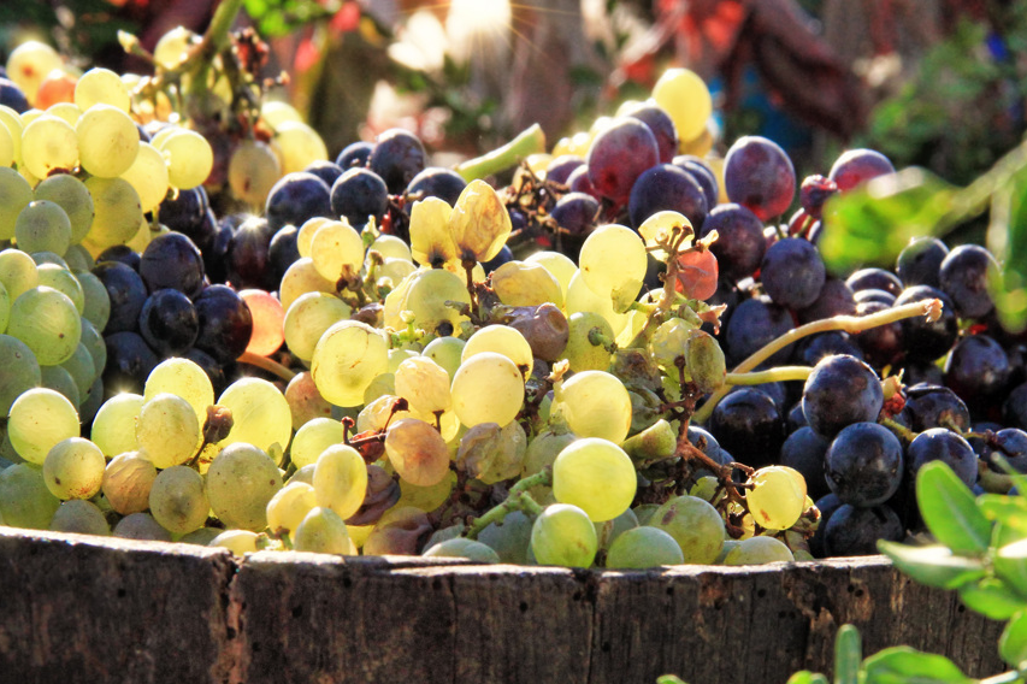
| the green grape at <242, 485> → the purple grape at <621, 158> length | 0.152 m |
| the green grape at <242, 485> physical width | 0.016 m |
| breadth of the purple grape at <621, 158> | 0.015 m |
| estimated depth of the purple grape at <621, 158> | 0.442 m |
